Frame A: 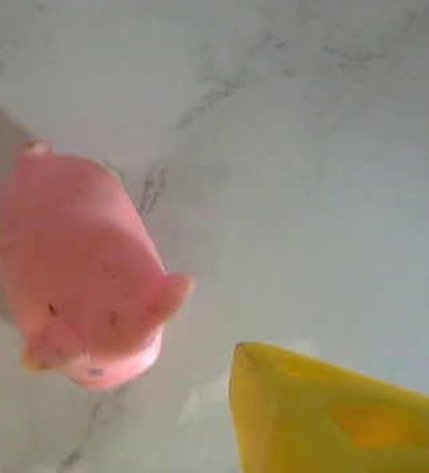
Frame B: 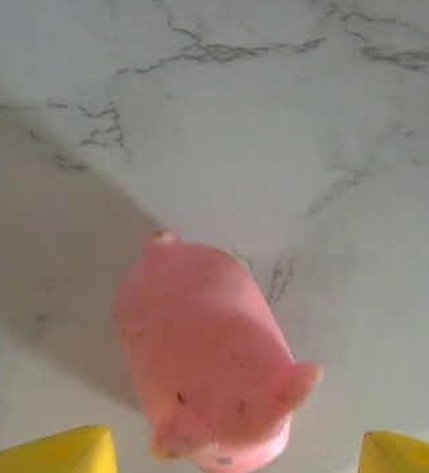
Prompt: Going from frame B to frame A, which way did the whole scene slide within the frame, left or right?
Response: Left

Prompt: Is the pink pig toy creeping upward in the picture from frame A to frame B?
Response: No

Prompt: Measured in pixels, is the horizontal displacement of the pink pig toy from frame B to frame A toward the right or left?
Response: Left

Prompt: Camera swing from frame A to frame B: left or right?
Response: Left

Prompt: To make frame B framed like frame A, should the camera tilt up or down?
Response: Down

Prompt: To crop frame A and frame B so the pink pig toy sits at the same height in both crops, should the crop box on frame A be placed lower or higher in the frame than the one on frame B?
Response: Higher

